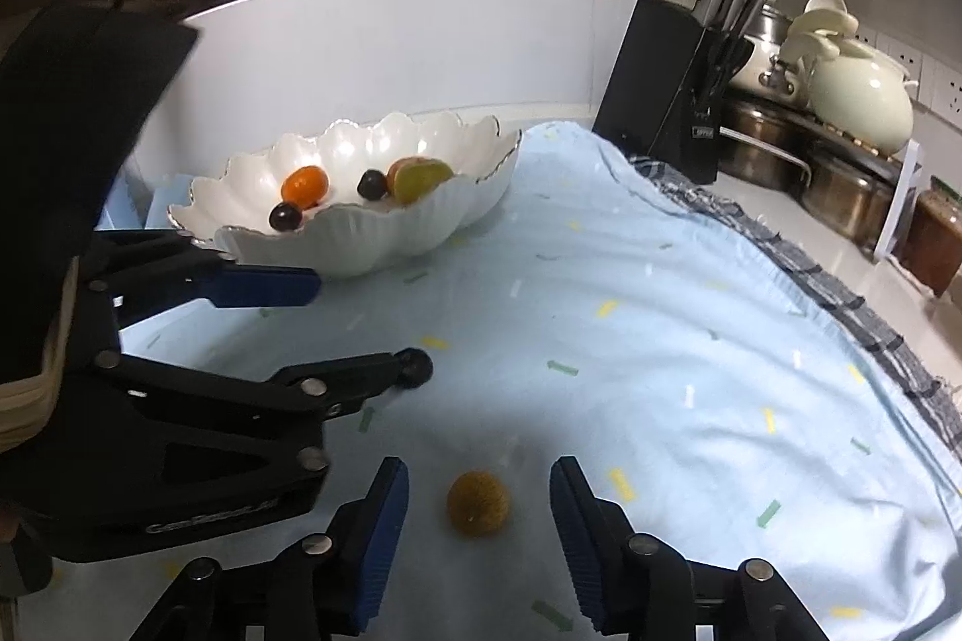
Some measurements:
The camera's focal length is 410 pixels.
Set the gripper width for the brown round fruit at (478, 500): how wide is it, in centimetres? 2.1
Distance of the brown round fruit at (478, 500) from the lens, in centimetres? 13.2
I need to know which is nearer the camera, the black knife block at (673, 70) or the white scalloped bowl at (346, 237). white scalloped bowl
